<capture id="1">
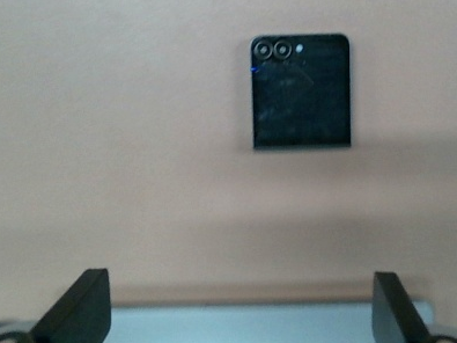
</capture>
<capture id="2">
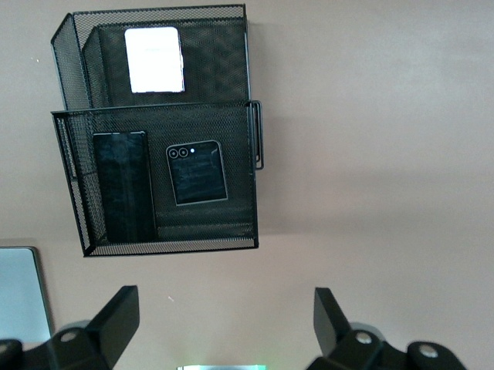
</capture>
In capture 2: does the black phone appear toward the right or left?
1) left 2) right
1)
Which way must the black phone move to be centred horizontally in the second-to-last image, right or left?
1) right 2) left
2)
